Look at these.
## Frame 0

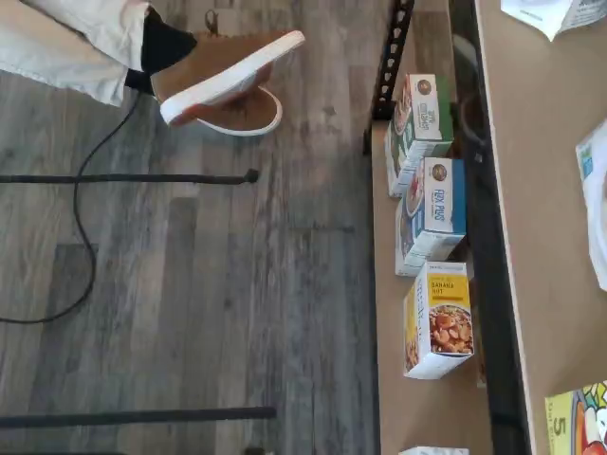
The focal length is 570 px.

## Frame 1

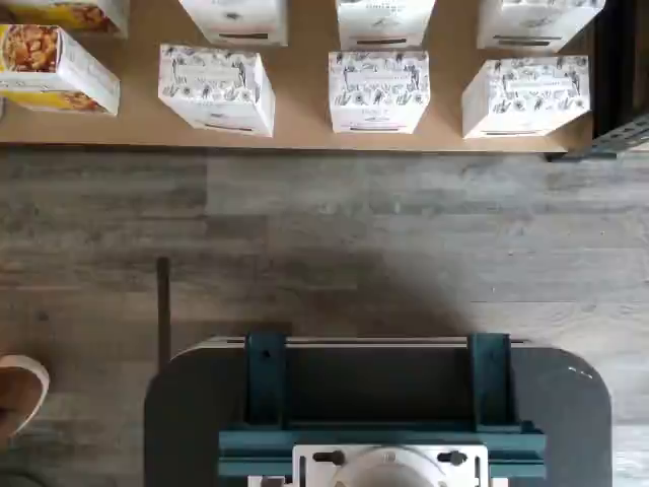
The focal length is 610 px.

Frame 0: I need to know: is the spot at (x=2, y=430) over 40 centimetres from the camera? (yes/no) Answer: Yes
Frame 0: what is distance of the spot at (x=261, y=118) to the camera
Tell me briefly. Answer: The spot at (x=261, y=118) lies at roughly 118.6 centimetres from the camera.
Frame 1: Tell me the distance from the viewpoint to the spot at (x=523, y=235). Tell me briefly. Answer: In camera coordinates, the spot at (x=523, y=235) has a depth of 100.3 centimetres.
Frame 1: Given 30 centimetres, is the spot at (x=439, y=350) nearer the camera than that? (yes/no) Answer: No
